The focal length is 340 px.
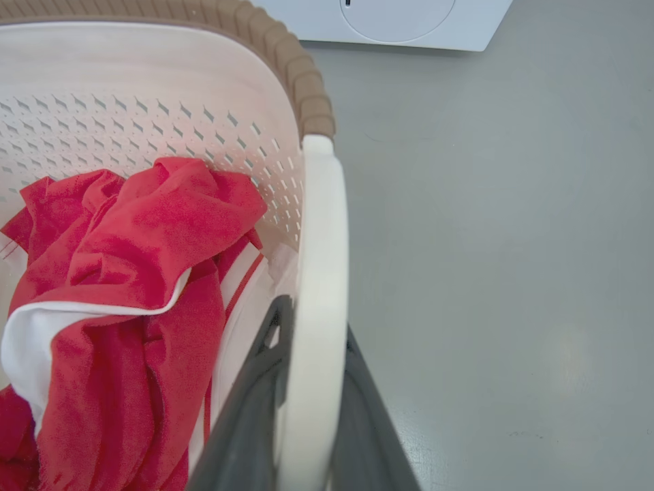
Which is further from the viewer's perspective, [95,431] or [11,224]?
[11,224]

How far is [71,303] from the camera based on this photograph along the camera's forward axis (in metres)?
0.11

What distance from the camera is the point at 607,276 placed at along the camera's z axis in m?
0.21

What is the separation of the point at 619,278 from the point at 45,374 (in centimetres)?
29.9

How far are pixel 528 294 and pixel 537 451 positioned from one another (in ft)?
0.29

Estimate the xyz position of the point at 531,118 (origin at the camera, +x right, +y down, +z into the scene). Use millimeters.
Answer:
(150, -93, 252)

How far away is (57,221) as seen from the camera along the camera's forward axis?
0.626ft

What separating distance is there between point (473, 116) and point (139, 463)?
29.1cm

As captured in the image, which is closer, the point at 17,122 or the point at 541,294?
the point at 17,122

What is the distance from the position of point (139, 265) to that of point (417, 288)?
0.16 m

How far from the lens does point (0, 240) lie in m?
0.20

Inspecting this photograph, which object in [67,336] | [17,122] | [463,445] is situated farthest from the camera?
[463,445]

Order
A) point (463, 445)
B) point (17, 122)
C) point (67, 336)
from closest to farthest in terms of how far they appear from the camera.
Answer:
point (67, 336) → point (17, 122) → point (463, 445)

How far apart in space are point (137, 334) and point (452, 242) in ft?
0.62

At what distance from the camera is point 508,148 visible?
0.788 ft

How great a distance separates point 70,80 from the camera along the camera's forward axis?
12.8 cm

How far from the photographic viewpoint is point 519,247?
21.9cm

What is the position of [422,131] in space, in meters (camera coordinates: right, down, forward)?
(0.070, -0.083, 0.250)

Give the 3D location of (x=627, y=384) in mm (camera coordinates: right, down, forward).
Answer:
(171, 79, 195)

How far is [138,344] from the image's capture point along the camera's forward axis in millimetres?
132

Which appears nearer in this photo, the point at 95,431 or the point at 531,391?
the point at 95,431

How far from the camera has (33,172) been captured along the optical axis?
0.607ft

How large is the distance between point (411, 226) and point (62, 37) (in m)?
0.20
